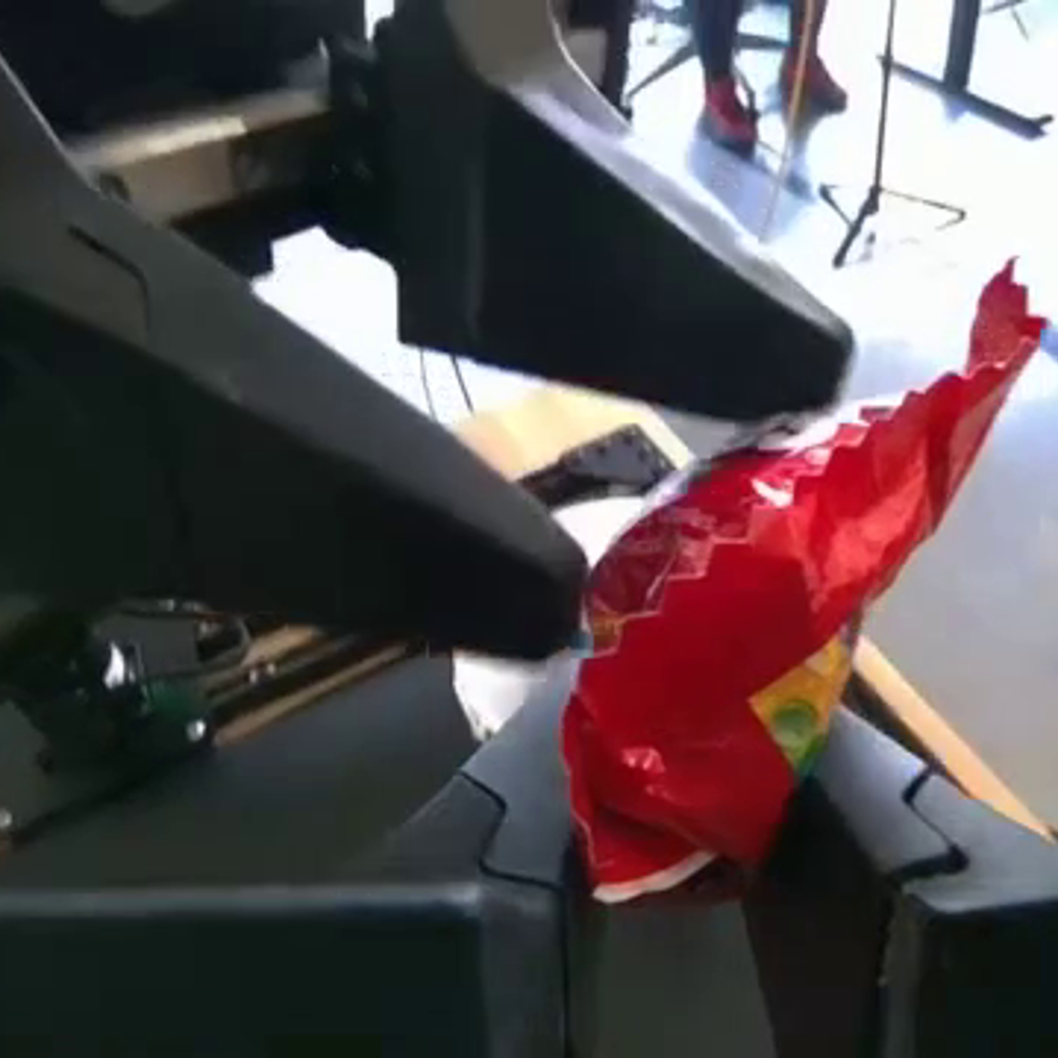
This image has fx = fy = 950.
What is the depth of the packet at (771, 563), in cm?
7.3
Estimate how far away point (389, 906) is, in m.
0.04
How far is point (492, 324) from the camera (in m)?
0.13
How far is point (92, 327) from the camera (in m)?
0.07
